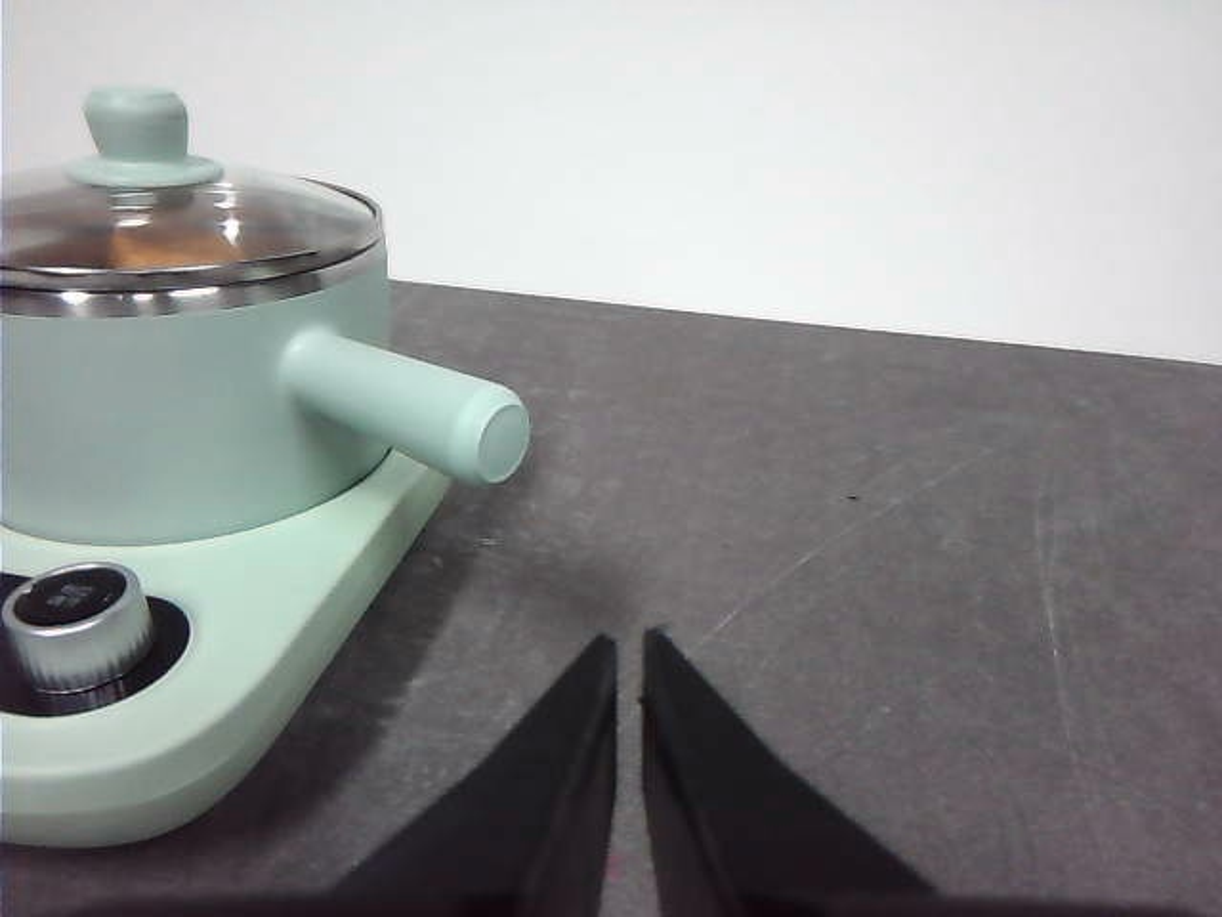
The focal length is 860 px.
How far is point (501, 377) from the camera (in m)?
0.578
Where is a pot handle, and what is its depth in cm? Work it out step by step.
Pixel: (405, 405)
Edges: (392, 448), (419, 361)
Apparent span = √((419 - 392)² + (448 - 361)²) = 91 px
Actual span ≈ 2.9 cm
Depth = focal length · actual span / apparent span = 860 · 2.9 / 91 = 27.4 cm
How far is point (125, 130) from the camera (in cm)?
28.8
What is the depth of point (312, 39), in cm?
67.6
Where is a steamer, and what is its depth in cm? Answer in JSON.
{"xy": [153, 430], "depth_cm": 27.2}
